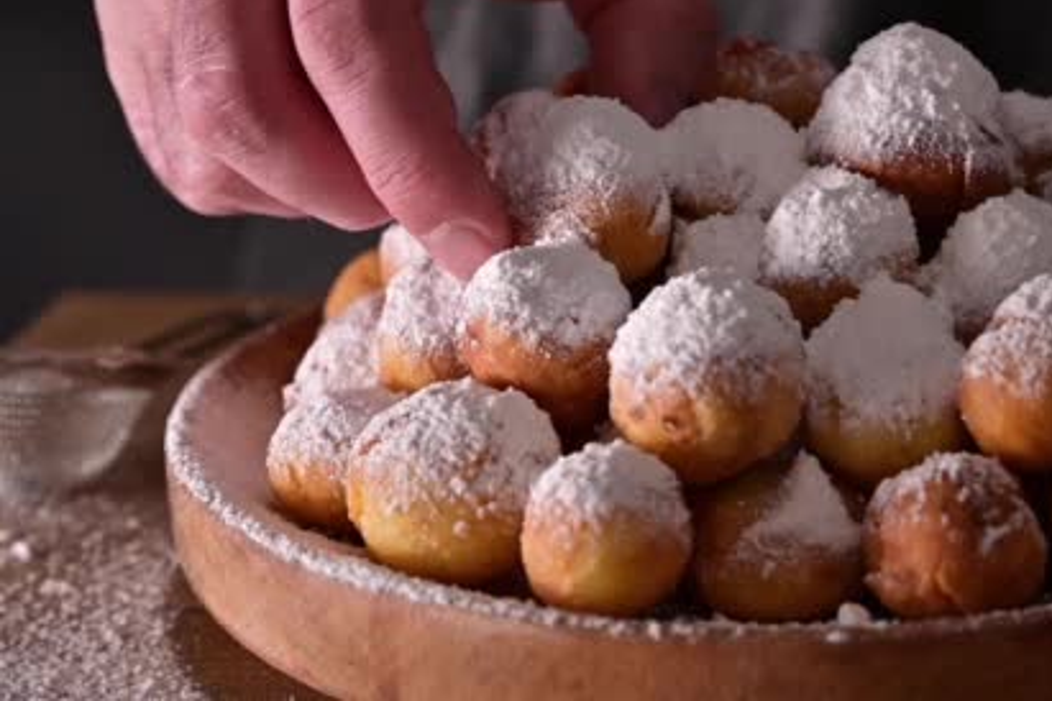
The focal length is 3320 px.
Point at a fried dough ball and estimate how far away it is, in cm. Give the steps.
Position in the image: (449, 479)
Edges: (377, 559), (526, 397)
Span in the image = sqrt((526 - 377)^2 + (559 - 397)^2) = 220 px
Actual span ≈ 4.0 cm
Distance = focal length * actual span / span in the image = 3320 * 4.0 / 220 = 60.4 cm
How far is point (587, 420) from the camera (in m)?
0.63
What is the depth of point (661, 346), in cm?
60.2
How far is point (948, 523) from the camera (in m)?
0.59
